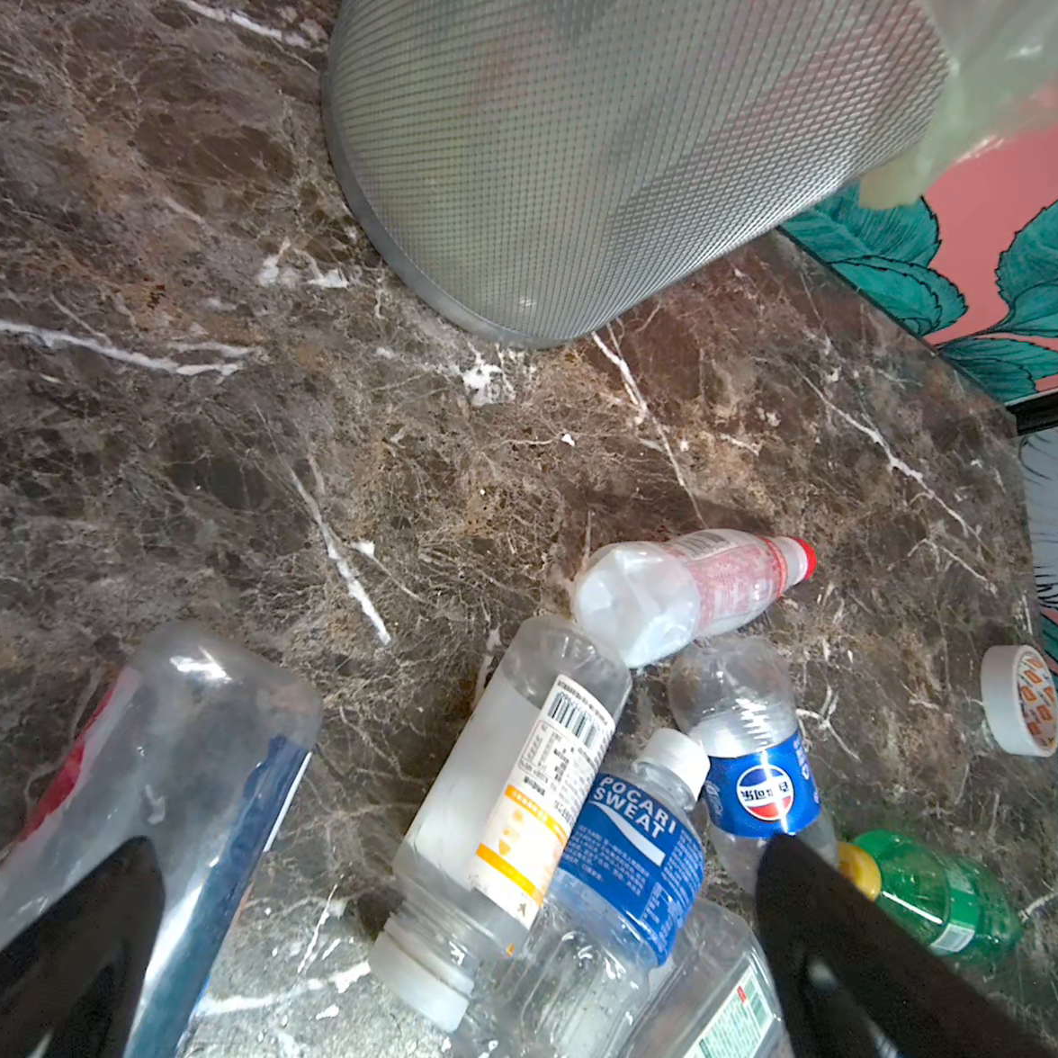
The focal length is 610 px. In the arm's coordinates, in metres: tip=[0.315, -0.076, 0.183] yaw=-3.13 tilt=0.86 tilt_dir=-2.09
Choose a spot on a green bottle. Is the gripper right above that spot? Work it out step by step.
Green bottle: at (936, 890)
Spot straight below the gripper: (263, 780)
Error right in the image ≈ 0.399 m
Error up in the image ≈ -0.087 m
Image right, in the arm's axes = (cos(yaw), sin(yaw)) = (cos(-3.13), sin(-3.13)) = (-1.000, -0.012)
Image up, in the arm's axes = (-sin(yaw), cos(yaw)) = (0.012, -1.000)
Move = error right × image right + error up × image up = 0.399 × (-1.000, -0.012) + (-0.087) × (0.012, -1.000) = (-0.400, 0.082) m
New position = tip + move = (0.315, -0.076) + (-0.400, 0.082) = (-0.085, 0.006) m
Distance to move = √((-0.400)² + 0.082²) = 0.408 m
Lined up (within 0.02 m)? 0.408 ≥ 0.02, so no
